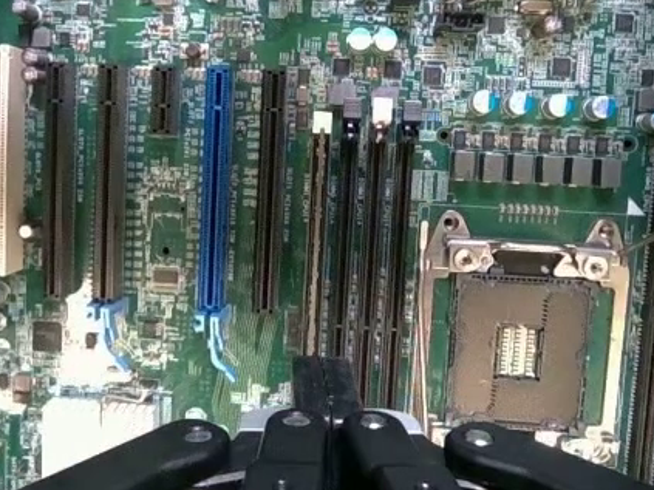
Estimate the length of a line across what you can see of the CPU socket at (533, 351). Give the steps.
Physical size ≈ 4.8 cm
Opposite edges: (452, 346), (583, 355)
Size in the image = √((583 − 452)² + (355 − 346)²) = 131 px
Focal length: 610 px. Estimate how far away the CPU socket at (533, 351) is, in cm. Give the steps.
Depth = focal length × physical size ÷ size in the image = 610 × 4.8 ÷ 131 = 22.4 cm
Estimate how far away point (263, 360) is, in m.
0.24
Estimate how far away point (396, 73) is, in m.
0.22
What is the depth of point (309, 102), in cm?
22.6
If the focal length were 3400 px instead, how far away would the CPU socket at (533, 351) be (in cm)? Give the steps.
Depth = focal length × physical size ÷ size in the image = 3400 × 4.8 ÷ 131 = 124.6 cm
